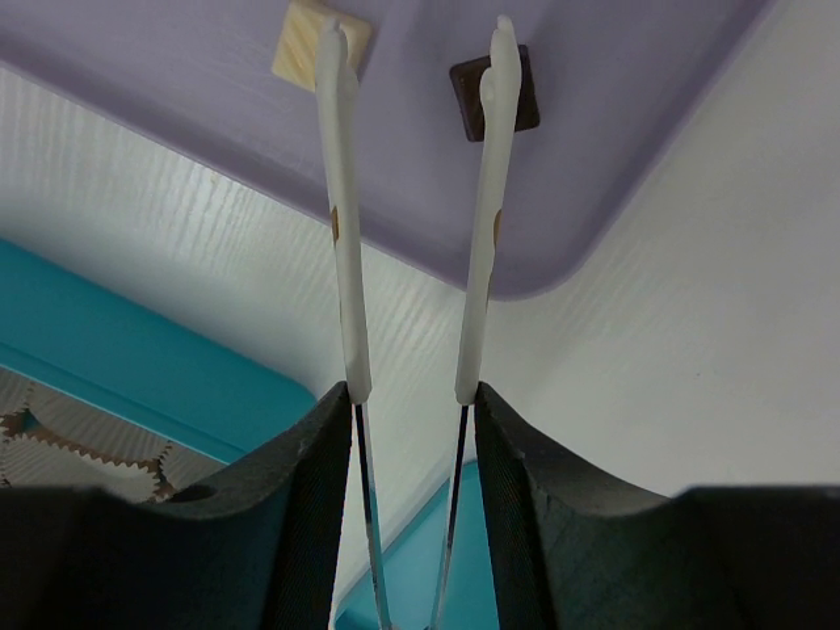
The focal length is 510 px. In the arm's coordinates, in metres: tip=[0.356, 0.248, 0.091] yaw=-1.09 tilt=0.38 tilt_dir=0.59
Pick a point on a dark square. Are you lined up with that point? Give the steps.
Dark square: pixel (465, 75)
Where the gripper would land: (420, 278)
Gap right in the picture ≈ 0.016 m
Gap up in the picture ≈ 0.080 m
Picture right, in the arm's axes = (cos(yaw), sin(yaw)) = (cos(-1.09), sin(-1.09)) = (0.462, -0.887)
Picture up, in the arm's axes = (-sin(yaw), cos(yaw)) = (0.887, 0.462)
Move = gap right × picture right + gap up × picture up = 0.016 × (0.462, -0.887) + 0.080 × (0.887, 0.462) = (0.078, 0.023) m
Goal = tip + move = (0.356, 0.248) + (0.078, 0.023) = (0.434, 0.271) m
Distance to move = √(0.078² + 0.023²) = 0.081 m
Lined up (within 0.02 m)? 0.081 ≥ 0.02, so no
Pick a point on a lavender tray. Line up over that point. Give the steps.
Lavender tray: pixel (179, 71)
Where the gripper would land: (420, 278)
Gap right in the picture ≈ -0.086 m
Gap up in the picture ≈ 0.081 m
Picture right, in the arm's axes = (cos(yaw), sin(yaw)) = (cos(-1.09), sin(-1.09)) = (0.462, -0.887)
Picture up, in the arm's axes = (-sin(yaw), cos(yaw)) = (0.887, 0.462)
Move = gap right × picture right + gap up × picture up = -0.086 × (0.462, -0.887) + 0.081 × (0.887, 0.462) = (0.032, 0.114) m
Goal = tip + move = (0.356, 0.248) + (0.032, 0.114) = (0.388, 0.362) m
Distance to move = √(0.032² + 0.114²) = 0.118 m
Lined up to begin with (within 0.02 m)? 0.118 ≥ 0.02, so no
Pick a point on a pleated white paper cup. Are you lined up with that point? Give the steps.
Pleated white paper cup: pixel (74, 420)
Where the gripper would land: (420, 278)
Gap right in the picture ≈ -0.156 m
Gap up in the picture ≈ -0.061 m
Picture right, in the arm's axes = (cos(yaw), sin(yaw)) = (cos(-1.09), sin(-1.09)) = (0.462, -0.887)
Picture up, in the arm's axes = (-sin(yaw), cos(yaw)) = (0.887, 0.462)
Move = gap right × picture right + gap up × picture up = -0.156 × (0.462, -0.887) + (-0.061) × (0.887, 0.462) = (-0.126, 0.110) m
Goal = tip + move = (0.356, 0.248) + (-0.126, 0.110) = (0.230, 0.358) m
Distance to move = √((-0.126)² + 0.110²) = 0.167 m
Lined up (within 0.02 m)? 0.167 ≥ 0.02, so no
